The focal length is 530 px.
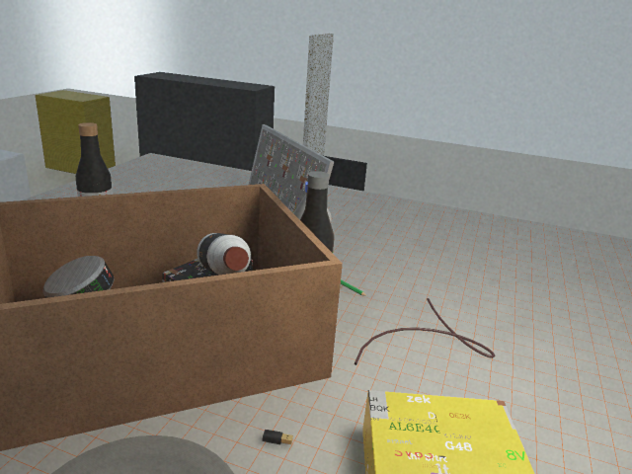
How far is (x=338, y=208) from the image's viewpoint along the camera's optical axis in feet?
4.18

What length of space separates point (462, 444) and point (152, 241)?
1.781 ft

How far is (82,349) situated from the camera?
21.41 inches

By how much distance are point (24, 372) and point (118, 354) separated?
90 mm

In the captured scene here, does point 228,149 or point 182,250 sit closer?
point 182,250

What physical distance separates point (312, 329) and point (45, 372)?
29.7cm

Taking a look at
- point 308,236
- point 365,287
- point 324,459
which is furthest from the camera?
point 365,287

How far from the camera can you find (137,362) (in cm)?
57.6

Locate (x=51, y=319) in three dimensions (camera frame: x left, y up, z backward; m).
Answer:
(0.260, -0.081, -0.518)

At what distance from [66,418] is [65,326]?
11.6 cm

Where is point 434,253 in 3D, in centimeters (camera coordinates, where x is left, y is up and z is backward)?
(-24.0, -3.3, -108.1)

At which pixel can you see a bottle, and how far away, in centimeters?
[223, 254], 67.7 centimeters

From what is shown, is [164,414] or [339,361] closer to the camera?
[164,414]

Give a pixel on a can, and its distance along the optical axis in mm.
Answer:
(79, 277), 681 mm

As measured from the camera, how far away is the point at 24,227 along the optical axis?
0.75m

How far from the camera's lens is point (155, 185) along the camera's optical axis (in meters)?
1.34

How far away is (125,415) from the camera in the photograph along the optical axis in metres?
0.60

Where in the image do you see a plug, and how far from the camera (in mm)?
(276, 437), 586 mm

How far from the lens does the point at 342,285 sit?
93.1 cm

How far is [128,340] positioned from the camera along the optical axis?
561 mm
